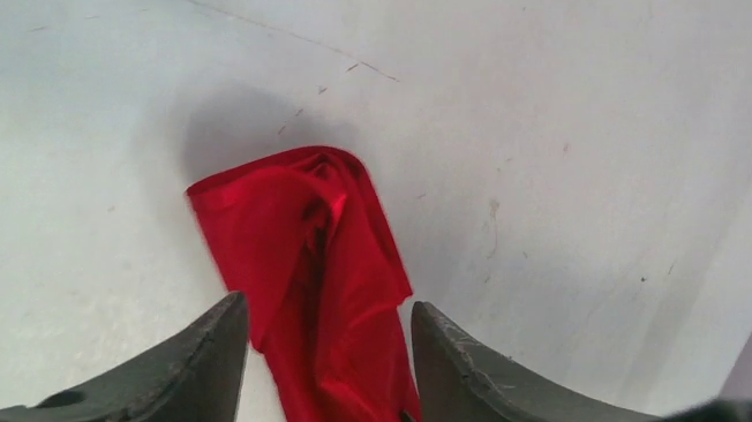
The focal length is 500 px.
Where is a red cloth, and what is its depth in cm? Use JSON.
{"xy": [290, 213], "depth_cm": 21.2}
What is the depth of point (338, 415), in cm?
27.5
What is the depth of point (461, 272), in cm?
31.9
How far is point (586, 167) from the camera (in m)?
0.351
